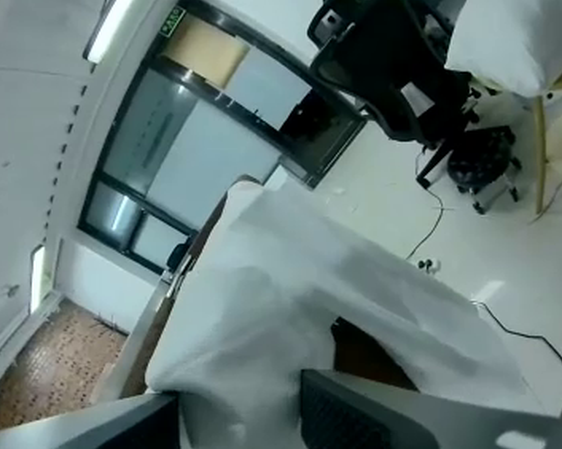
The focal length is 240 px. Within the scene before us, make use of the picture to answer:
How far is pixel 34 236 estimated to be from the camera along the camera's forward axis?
219.1 cm

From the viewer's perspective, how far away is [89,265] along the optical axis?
2.868 m

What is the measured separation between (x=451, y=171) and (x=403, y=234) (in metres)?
0.473

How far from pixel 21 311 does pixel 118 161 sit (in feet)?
8.820

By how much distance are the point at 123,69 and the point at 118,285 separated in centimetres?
294.4

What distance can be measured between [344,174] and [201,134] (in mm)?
1723

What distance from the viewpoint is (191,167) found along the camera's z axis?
2900 mm

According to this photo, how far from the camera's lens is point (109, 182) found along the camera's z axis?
110.07 inches

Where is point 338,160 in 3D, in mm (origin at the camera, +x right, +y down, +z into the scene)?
(714, -801, 2996)

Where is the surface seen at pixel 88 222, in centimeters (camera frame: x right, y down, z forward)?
(-290.1, -11.7, 297.2)

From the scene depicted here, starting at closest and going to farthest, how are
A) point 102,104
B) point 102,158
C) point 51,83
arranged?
point 51,83 < point 102,104 < point 102,158

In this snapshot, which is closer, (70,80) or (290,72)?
(70,80)

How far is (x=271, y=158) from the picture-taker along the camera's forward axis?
2963 millimetres

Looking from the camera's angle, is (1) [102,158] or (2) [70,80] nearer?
(2) [70,80]

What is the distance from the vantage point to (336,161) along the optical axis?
118.50 inches

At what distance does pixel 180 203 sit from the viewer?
306.2 centimetres

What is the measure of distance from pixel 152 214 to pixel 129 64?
1.889 m

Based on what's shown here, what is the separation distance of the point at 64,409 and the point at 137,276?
218.0cm

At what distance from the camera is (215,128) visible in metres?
2.748

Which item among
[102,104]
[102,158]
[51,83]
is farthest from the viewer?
[102,158]

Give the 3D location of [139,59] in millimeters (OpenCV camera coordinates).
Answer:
(-1504, -1931, 2199)

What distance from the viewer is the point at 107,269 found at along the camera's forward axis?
9.611 ft
